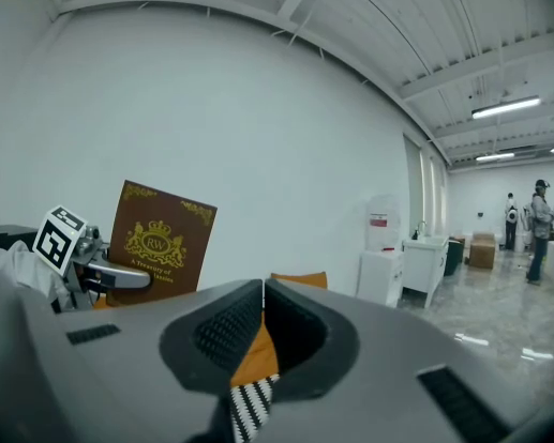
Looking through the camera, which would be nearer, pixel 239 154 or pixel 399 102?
pixel 239 154

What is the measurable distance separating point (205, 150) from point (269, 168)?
0.39 metres

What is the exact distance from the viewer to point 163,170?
26.79 inches

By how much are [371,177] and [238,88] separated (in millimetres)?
1394

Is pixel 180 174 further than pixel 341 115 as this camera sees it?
No

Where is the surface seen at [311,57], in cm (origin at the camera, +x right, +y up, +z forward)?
(37.0, 151.9, 106.4)

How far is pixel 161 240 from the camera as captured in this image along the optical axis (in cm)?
21.0

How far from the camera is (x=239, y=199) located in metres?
0.88

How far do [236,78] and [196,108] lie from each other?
36.4 cm

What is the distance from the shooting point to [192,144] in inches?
28.87

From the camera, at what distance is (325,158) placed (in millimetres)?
1152

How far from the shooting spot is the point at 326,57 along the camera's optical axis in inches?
45.40

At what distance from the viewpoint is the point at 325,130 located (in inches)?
45.15

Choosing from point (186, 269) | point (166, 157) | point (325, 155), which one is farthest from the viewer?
point (325, 155)

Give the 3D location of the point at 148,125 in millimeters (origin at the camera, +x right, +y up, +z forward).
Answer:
(-679, 495, 609)

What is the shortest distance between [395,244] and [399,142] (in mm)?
1510

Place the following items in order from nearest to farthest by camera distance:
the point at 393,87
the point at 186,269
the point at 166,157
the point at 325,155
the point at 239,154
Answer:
the point at 186,269
the point at 166,157
the point at 239,154
the point at 325,155
the point at 393,87

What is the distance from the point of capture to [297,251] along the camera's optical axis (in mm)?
1084

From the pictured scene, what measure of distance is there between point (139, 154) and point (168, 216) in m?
0.74

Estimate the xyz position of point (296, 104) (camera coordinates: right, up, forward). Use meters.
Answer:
(0.161, 0.859, 1.013)

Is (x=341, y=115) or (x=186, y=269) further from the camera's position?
(x=341, y=115)

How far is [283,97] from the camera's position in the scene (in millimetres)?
960

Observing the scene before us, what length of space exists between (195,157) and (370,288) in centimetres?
164.5
